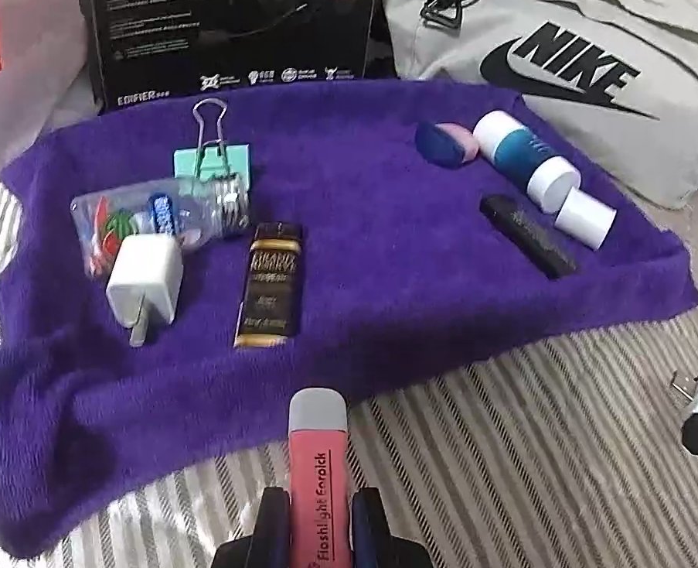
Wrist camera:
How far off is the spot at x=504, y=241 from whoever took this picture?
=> about 0.260m
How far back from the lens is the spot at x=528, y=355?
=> about 0.210m
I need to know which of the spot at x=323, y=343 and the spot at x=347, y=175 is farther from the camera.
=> the spot at x=347, y=175
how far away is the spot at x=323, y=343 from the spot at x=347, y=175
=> about 0.155m
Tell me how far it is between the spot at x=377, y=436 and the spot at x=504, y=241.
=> about 0.142m
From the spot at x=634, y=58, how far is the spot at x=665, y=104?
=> about 0.042m
